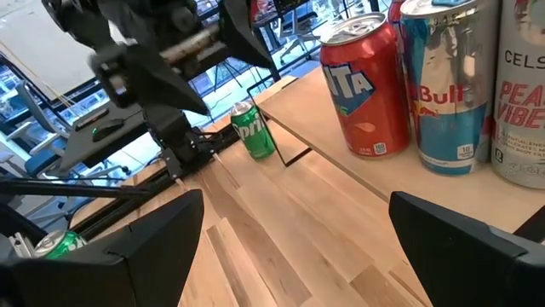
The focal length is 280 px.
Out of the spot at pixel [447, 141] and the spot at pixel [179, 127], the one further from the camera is the spot at pixel [179, 127].
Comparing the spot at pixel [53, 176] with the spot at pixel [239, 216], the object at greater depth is the spot at pixel [53, 176].
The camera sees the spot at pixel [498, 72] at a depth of 0.168 metres.
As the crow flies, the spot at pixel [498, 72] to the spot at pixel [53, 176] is 3.119 metres.
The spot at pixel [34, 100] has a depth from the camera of 2.384 metres.
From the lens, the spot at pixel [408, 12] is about 0.172 metres away.
